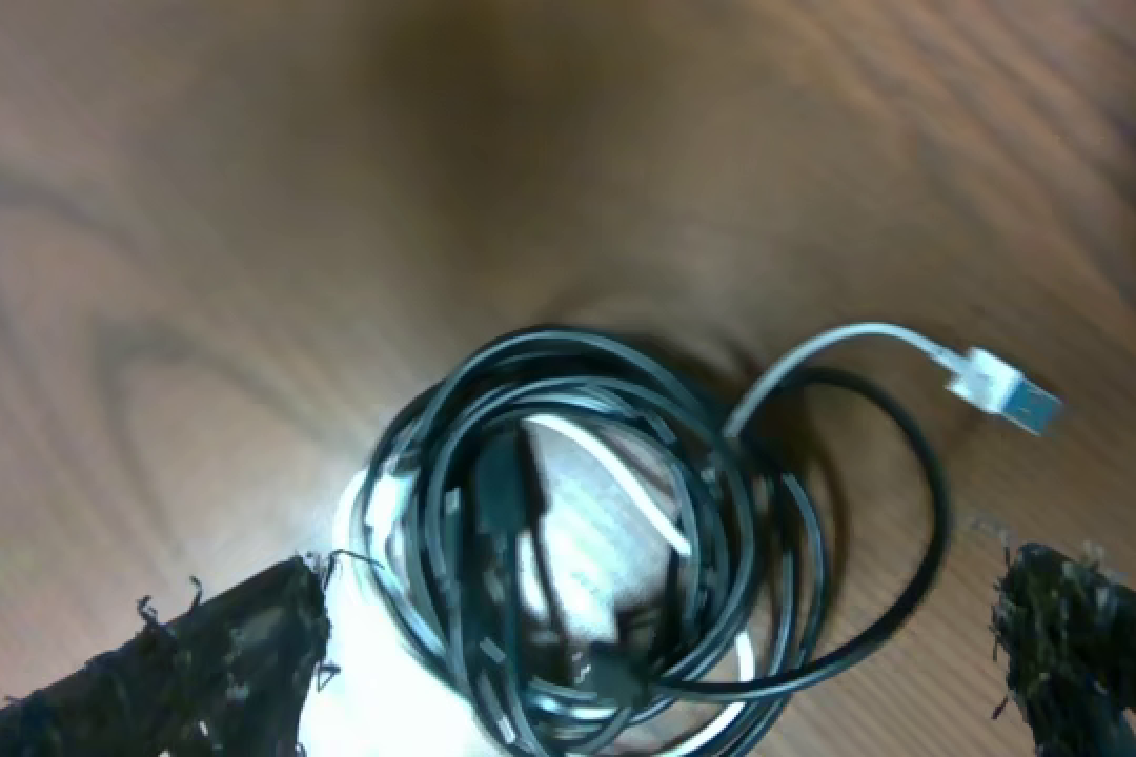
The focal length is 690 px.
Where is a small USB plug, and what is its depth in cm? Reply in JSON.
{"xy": [991, 385], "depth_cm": 18.8}
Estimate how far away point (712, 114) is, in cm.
20.4
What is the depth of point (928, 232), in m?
0.194
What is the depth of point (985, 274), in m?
0.191
